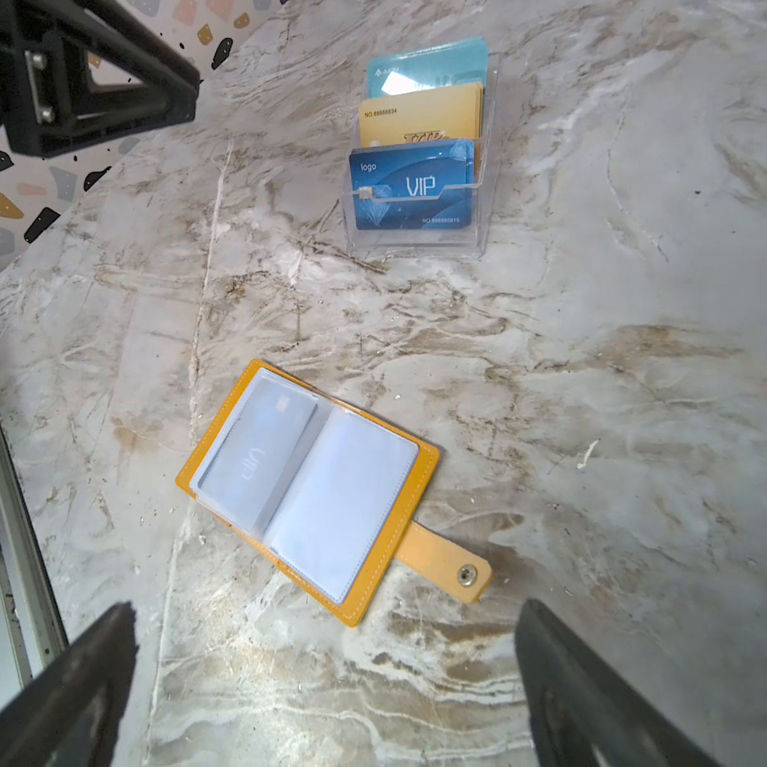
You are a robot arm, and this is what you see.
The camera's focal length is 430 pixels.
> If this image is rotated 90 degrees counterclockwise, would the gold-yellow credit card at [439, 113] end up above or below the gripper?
above
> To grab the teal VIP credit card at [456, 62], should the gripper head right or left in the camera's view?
right
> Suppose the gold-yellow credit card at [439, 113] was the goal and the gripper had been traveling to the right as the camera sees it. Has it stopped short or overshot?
stopped short
